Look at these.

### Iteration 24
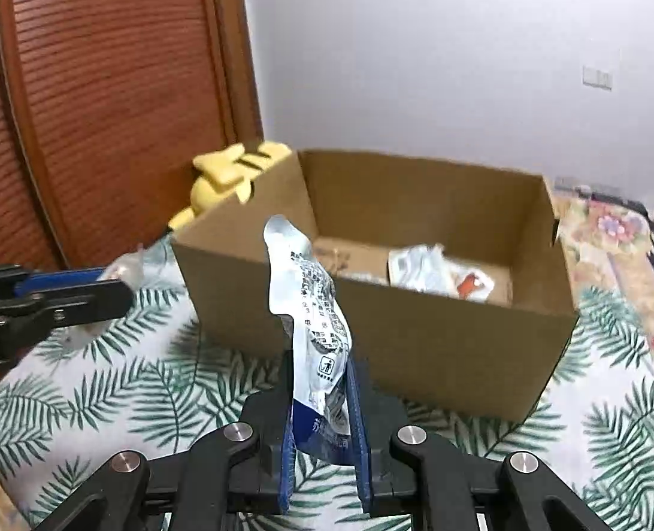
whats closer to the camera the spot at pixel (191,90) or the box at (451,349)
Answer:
the box at (451,349)
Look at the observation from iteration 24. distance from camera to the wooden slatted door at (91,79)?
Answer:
0.669 m
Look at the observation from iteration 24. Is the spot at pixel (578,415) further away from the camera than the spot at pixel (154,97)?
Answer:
no

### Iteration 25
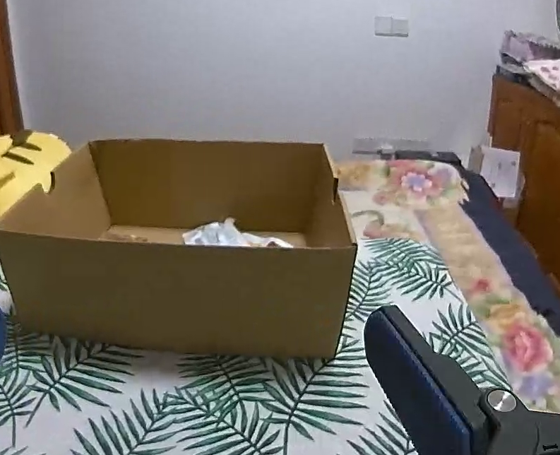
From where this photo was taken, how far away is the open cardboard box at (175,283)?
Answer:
0.334 m
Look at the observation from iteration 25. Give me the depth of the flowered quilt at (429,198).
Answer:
1.286 m
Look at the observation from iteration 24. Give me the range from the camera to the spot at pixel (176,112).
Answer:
0.958 m
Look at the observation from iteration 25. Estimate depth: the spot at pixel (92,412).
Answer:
0.306 m
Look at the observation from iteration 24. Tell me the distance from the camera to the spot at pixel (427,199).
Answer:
0.418 m
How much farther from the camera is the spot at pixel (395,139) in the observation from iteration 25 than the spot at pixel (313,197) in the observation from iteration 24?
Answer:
1.710 m
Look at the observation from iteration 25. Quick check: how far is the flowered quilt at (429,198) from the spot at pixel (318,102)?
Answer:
0.996 m
